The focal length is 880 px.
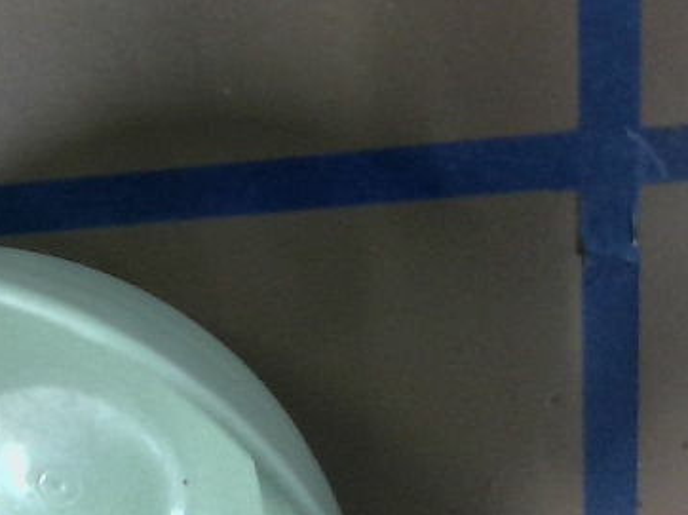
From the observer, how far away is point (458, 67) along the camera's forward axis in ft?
0.50

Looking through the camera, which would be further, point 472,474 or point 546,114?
point 472,474

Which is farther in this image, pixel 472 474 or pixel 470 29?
pixel 472 474

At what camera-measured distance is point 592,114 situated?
0.15 metres

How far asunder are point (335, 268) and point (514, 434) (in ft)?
0.15

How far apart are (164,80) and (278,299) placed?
0.148 feet

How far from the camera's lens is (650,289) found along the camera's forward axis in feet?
0.54

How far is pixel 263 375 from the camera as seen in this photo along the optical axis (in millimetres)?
171

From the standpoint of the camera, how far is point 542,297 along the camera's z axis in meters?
0.16

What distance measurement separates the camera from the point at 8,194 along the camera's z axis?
0.532 feet

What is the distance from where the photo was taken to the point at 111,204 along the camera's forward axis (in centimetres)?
16.2

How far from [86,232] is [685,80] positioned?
0.355 ft

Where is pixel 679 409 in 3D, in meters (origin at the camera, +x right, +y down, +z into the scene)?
(0.062, 0.028, 0.170)

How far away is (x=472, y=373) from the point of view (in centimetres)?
16.9

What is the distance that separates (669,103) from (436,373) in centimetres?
6.2

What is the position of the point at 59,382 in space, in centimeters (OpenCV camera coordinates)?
(-5.5, 2.4, 16.6)

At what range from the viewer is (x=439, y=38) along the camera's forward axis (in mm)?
151

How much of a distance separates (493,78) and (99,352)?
0.09 metres

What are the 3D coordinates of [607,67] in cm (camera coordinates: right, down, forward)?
(4.4, -3.2, 15.2)

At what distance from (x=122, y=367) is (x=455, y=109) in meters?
0.08

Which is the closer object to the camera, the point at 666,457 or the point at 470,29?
the point at 470,29
